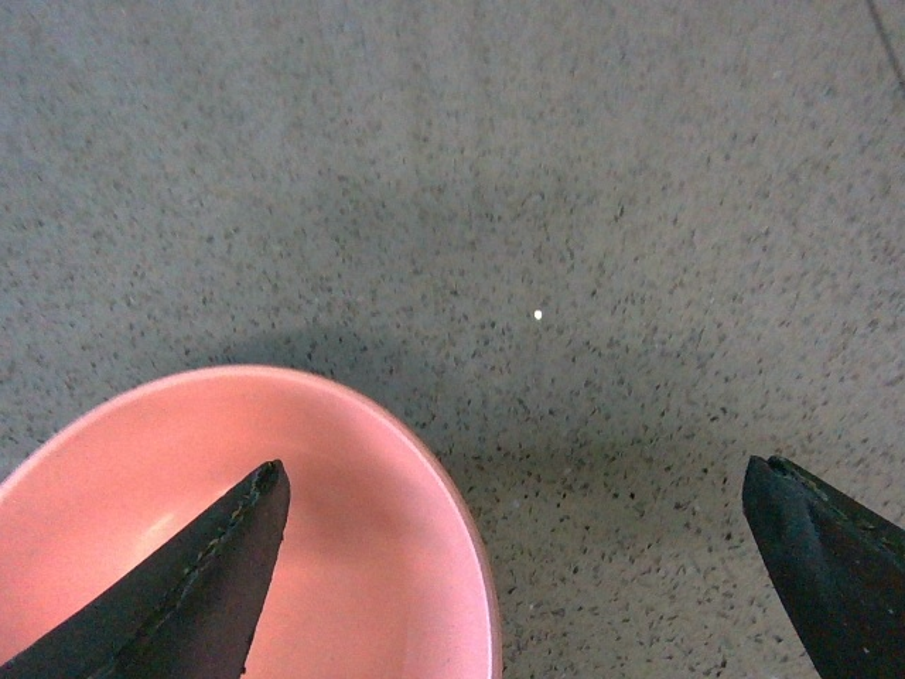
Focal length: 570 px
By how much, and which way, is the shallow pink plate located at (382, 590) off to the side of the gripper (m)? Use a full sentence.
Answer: The horizontal offset in the image from the tool tip to the shallow pink plate located at (382, 590) is 0.030 meters to the left.
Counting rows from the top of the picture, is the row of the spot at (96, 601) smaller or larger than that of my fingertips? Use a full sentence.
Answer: The row number is larger for the spot at (96, 601).
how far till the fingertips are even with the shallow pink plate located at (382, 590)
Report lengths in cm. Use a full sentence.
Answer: The remaining forward travel before the fingers are even with the shallow pink plate located at (382, 590) is 3.7 centimeters.
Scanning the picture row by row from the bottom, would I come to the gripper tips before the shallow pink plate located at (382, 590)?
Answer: No.
